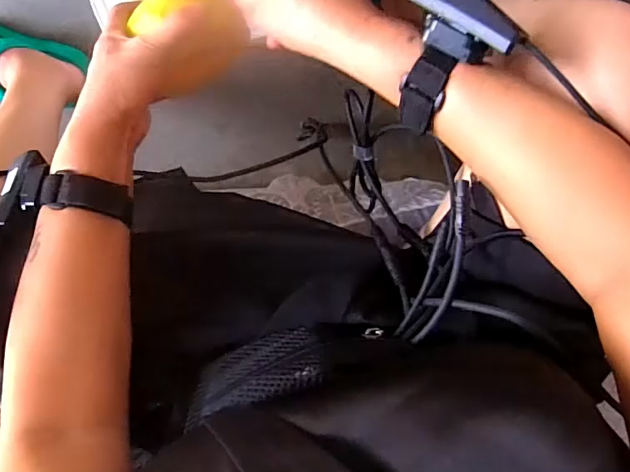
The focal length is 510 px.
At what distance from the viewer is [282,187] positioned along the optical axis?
56.2 cm

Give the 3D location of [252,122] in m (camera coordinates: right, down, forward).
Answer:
(-0.093, -0.180, 0.787)

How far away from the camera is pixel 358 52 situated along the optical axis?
308 mm

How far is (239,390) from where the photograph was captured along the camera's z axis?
0.282 meters

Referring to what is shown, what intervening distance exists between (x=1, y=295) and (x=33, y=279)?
0.041 m

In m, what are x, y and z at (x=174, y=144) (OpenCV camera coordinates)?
(-0.222, -0.152, 0.800)

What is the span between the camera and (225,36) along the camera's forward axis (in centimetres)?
39.6

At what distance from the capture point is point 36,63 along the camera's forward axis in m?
0.598

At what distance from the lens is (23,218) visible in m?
0.321

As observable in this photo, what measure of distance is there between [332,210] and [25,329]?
0.330 metres

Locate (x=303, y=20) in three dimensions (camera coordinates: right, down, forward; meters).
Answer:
(-0.002, -0.144, 0.320)

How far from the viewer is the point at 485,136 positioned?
28.4 centimetres

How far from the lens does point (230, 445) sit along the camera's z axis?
0.686 feet

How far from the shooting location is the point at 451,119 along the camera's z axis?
294 mm
